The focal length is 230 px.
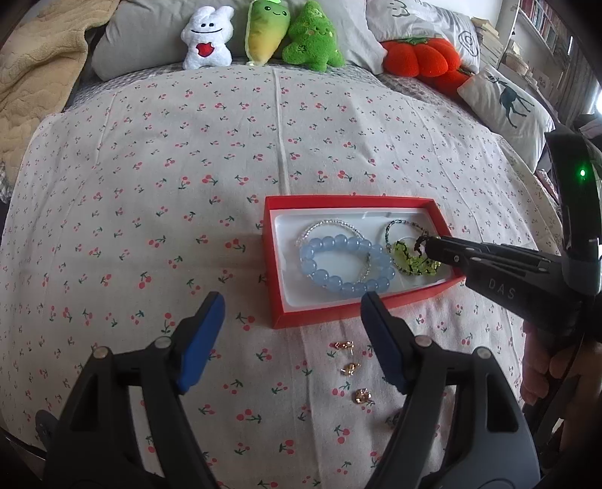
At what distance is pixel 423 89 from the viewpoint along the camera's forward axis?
0.549 metres

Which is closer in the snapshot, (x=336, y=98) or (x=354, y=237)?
(x=354, y=237)

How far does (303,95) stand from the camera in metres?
0.328

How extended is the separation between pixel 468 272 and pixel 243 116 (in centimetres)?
32.7

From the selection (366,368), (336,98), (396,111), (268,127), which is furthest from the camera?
(396,111)

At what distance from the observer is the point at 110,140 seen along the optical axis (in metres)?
0.259

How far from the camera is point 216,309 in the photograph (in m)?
0.105

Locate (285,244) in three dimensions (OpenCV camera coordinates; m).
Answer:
(-0.004, 0.006, 0.177)

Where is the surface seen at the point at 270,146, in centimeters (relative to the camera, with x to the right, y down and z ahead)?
(-2.7, -11.8, 28.6)

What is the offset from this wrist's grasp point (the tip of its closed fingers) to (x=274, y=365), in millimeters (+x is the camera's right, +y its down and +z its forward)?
(-13, 65, 29)

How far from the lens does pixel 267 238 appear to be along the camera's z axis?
18.5cm

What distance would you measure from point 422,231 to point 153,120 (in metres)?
0.387

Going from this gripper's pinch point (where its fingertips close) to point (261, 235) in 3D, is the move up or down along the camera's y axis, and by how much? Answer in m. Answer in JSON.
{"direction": "up", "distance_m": 0.037}

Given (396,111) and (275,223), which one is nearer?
(275,223)

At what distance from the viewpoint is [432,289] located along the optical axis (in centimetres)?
16.8

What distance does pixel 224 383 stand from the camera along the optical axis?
0.145m

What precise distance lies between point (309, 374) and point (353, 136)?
31.2 centimetres

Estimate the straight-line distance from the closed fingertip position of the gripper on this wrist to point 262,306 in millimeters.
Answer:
64

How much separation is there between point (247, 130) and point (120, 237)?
215 millimetres

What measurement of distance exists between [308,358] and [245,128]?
0.957ft

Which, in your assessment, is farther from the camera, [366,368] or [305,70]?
[305,70]

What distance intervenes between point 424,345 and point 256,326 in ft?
0.443

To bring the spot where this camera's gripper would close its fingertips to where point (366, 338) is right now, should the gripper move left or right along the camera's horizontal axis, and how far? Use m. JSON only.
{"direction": "right", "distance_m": 0.068}

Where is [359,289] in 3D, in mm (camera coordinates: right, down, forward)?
(50, 38, 163)

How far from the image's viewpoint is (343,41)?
46.9 cm

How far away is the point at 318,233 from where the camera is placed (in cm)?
19.0

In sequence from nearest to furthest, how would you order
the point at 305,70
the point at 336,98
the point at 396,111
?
the point at 336,98 < the point at 396,111 < the point at 305,70
